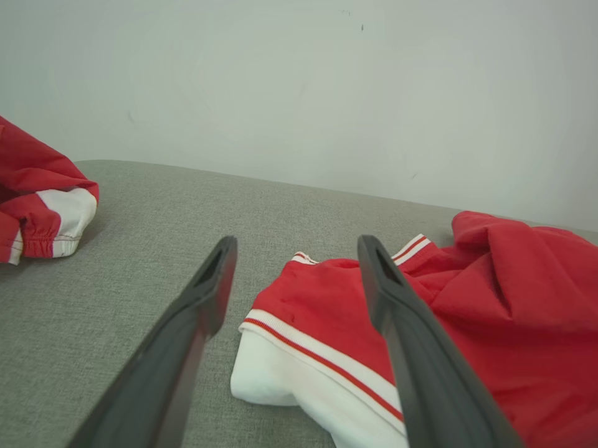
From this vantage point, how far off is the spot at pixel (33, 80)? I need it in centimetres. Reply in plain English.

Estimated at 49.1 centimeters.

Please report the distance between the lens and the spot at pixel (341, 122). I need it in centimetres. Reply in plain English.

I'd say 55.8 centimeters.

Which is at a greater distance from the camera, the spot at pixel (359, 29) or the spot at pixel (109, 240)? Reply in plain English.

Probably the spot at pixel (359, 29).

What depth does the camera see the spot at pixel (527, 411) at? I need it in centimetres. Reply in plain English.

Around 16.8 centimeters.

What's the camera depth reading for the spot at pixel (531, 88)? I need it in centimetres. Reply in plain English.

About 54.6 centimeters from the camera.

Please tell me the depth of the spot at pixel (111, 49) as seen from the camera. I need it in centimetres. Reply in plain English.

48.0 centimeters, roughly.

Find the real distance, not the image one, between the spot at pixel (527, 411) and the spot at pixel (111, 49). I need it in centimetres. Reply in plain English.

Around 67.0 centimeters.

